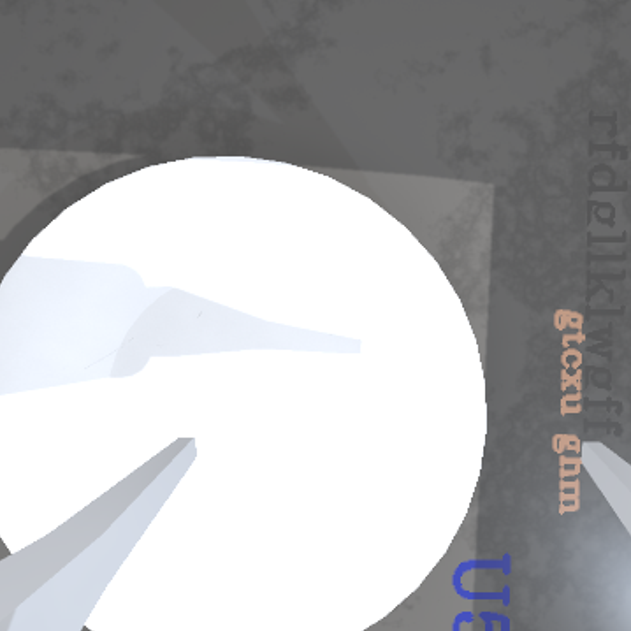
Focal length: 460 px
**Question:** distance from camera to the spot at pixel column 9, row 102, in centimeters?
**Answer:** Close to 18.2 cm.

**Question:** Give me the direct distance from the plate at column 268, row 385 to the spot at pixel column 601, row 362. (in centimeters)
**Answer:** My estimate is 12.7 cm.

**Question:** Quick one: depth of the spot at pixel column 412, row 130, in centimeters?
**Answer:** Looks like 16.2 cm.

**Question:** Measure the straight-line distance from the spot at pixel column 9, row 102 to the spot at pixel column 412, row 130. (in centimeters)
**Answer:** roughly 14.9 cm

**Question:** Along the viewing direction, how far away is the spot at pixel column 435, row 623, in centimeters?
**Answer:** The depth is 18.3 cm.

**Question:** What's the 3D distance the spot at pixel column 417, row 51 to the spot at pixel column 338, row 129, in centimeters?
**Answer:** I get 4.1 cm.

